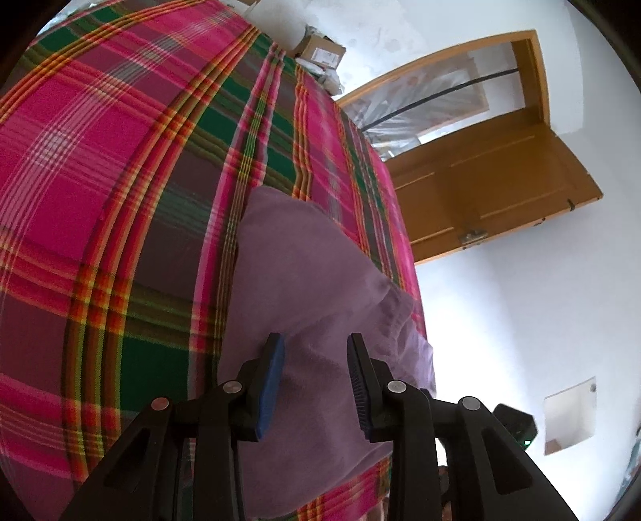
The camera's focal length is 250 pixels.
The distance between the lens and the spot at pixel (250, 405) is 7.1 centimetres.
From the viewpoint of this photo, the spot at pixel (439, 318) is 149.3 centimetres away.
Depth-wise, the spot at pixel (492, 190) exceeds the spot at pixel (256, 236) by 108.3 centimetres.
